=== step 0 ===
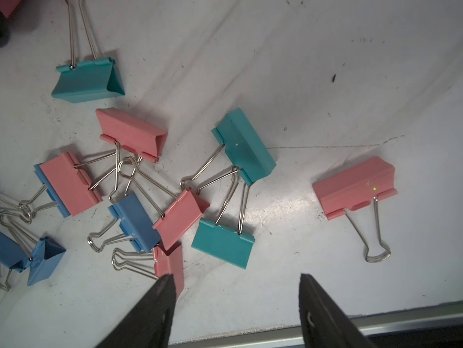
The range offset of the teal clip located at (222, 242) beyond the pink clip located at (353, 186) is three centimetres.
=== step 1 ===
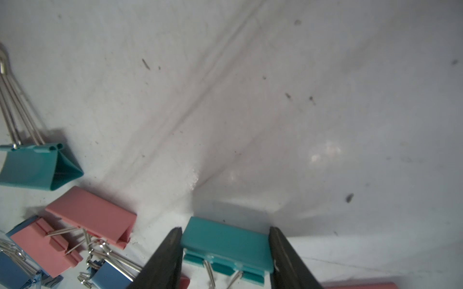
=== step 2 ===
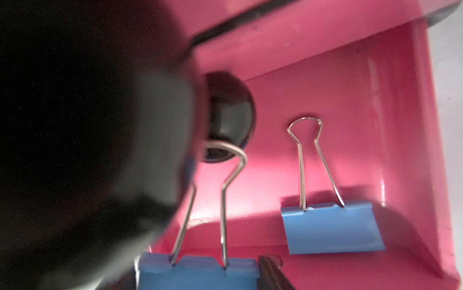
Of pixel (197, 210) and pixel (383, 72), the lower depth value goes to pixel (383, 72).
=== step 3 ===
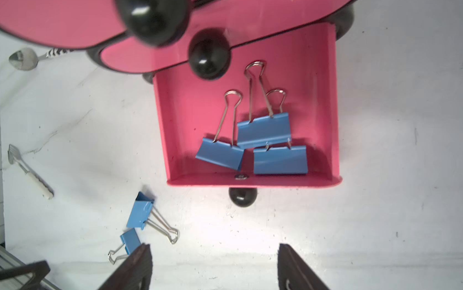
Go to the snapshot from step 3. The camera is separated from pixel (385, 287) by nineteen centimetres.
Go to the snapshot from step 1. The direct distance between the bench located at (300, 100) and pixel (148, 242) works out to thirteen centimetres.
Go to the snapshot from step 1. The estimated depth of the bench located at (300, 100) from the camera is six centimetres.
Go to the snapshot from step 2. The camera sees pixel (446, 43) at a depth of fourteen centimetres.
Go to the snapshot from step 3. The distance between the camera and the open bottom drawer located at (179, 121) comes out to twenty-two centimetres.
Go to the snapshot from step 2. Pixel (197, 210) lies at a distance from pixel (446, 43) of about nineteen centimetres.
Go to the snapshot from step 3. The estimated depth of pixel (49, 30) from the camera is seven centimetres.
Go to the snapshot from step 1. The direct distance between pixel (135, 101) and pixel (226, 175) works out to six centimetres.
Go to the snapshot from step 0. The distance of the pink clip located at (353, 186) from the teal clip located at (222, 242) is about eleven centimetres.
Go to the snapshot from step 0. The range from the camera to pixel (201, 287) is twenty centimetres.
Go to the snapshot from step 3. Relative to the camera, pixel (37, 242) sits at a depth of thirty-five centimetres.
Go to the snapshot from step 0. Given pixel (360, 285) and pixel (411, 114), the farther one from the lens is pixel (360, 285).
